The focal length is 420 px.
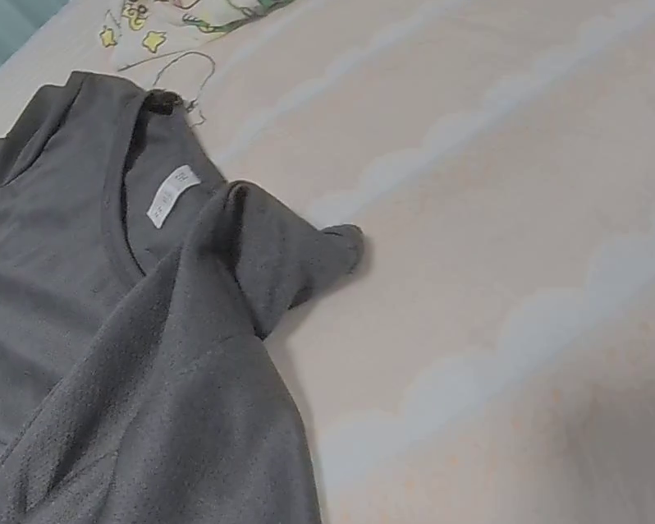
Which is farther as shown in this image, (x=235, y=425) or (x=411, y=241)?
(x=411, y=241)

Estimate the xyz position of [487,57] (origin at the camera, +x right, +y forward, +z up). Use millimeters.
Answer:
(71, 183, 85)

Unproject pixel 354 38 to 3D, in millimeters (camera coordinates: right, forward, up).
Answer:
(20, 226, 116)

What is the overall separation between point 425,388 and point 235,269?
6.9 centimetres

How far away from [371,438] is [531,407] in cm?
4.0

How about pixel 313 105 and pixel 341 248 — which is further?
pixel 313 105

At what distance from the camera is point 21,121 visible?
346mm

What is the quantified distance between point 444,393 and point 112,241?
0.534 feet

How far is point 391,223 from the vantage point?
149mm

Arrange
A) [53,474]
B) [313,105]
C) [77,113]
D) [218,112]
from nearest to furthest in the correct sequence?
[53,474], [313,105], [218,112], [77,113]

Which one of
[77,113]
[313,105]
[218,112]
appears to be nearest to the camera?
[313,105]

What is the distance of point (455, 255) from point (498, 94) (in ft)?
0.251

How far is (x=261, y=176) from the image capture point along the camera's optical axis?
0.609 ft

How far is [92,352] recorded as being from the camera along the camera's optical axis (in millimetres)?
119

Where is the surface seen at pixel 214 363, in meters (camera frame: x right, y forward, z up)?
(-0.030, 0.113, -0.028)

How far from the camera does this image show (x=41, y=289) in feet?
0.622

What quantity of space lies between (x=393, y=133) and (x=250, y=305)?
9.0 centimetres

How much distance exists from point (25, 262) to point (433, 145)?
0.729 ft

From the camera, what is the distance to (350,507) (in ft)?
0.323

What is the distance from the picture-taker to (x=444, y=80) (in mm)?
184

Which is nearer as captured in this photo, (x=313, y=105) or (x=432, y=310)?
(x=432, y=310)

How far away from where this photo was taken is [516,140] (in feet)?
0.500

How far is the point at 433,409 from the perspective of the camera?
0.357ft
